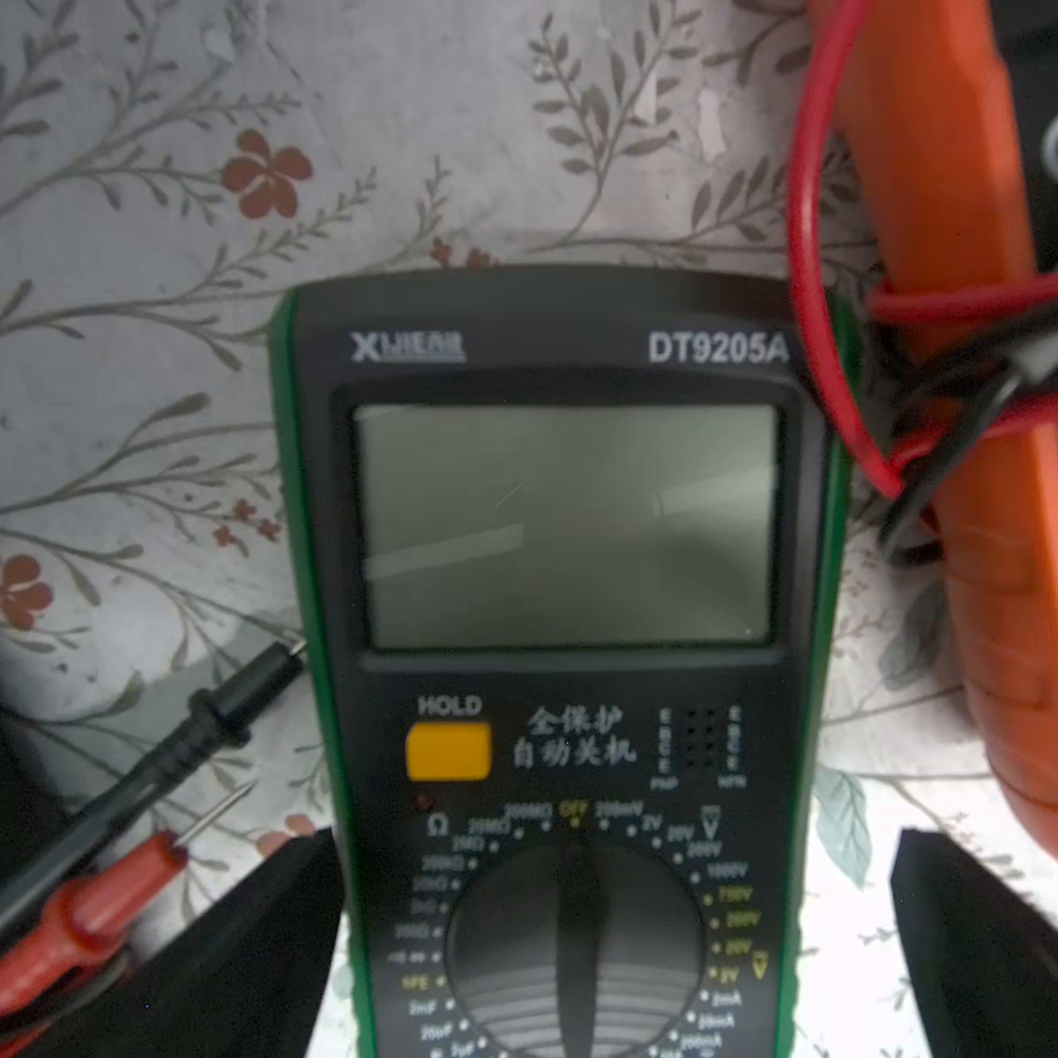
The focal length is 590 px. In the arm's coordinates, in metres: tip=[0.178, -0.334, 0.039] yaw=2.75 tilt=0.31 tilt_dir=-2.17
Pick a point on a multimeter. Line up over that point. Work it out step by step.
Multimeter: at (565, 465)
Spot straight below the gripper: (607, 862)
Gap right in the image ≈ -0.005 m
Gap up in the image ≈ 0.060 m
Image right, in the arm's axes = (cos(yaw), sin(yaw)) = (cos(2.75), sin(2.75)) = (-0.924, 0.382)
Image up, in the arm's axes = (-sin(yaw), cos(yaw)) = (-0.382, -0.924)
Move = gap right × image right + gap up × image up = -0.005 × (-0.924, 0.382) + 0.060 × (-0.382, -0.924) = (-0.018, -0.057) m
Target = tip + move = (0.178, -0.334) + (-0.018, -0.057) = (0.160, -0.391) m
Distance to move = √((-0.018)² + (-0.057)²) = 0.060 m
Lined up before moving (within 0.02 m)? 0.060 ≥ 0.02, so no
